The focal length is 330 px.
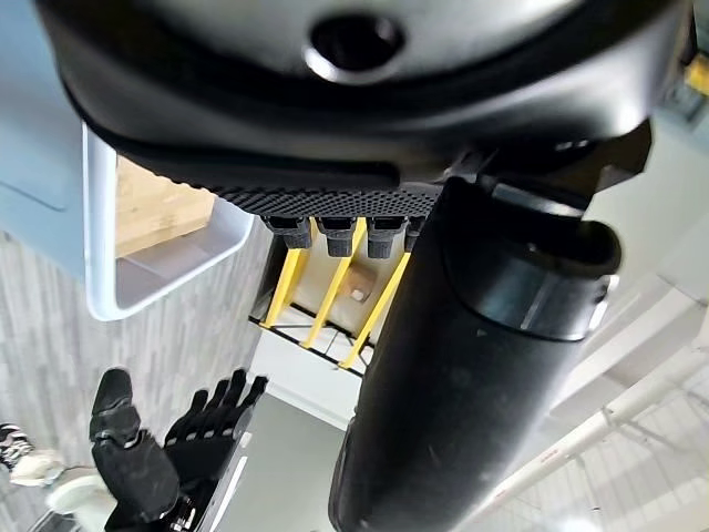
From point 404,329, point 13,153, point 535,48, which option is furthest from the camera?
point 13,153

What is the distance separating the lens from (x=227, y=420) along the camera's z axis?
0.342 meters

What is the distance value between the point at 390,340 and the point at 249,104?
52 millimetres

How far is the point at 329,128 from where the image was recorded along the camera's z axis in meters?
0.053

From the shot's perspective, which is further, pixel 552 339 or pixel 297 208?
pixel 297 208

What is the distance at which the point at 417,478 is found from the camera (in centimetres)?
8.3

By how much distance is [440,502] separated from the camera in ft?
0.276

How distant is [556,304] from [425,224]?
1.09 inches

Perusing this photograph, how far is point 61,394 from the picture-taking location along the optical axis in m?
1.156

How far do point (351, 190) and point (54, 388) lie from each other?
1.518 metres

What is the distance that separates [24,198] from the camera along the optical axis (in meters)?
0.445

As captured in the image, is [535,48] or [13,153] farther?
[13,153]

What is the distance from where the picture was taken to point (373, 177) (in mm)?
62

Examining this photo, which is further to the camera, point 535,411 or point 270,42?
point 535,411

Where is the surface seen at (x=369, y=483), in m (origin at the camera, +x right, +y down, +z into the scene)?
(0.000, 0.052, 0.086)

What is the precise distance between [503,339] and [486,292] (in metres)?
0.010

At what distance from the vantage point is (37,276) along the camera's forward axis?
2.846 ft

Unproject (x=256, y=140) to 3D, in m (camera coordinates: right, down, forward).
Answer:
(-0.019, -0.023, 0.056)

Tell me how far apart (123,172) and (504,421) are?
577 millimetres

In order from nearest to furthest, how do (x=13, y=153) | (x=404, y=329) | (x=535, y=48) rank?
(x=535, y=48) → (x=404, y=329) → (x=13, y=153)

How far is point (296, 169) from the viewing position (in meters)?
0.061

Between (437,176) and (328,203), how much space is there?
0.101 feet

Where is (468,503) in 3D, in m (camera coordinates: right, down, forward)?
(0.024, 0.055, 0.084)
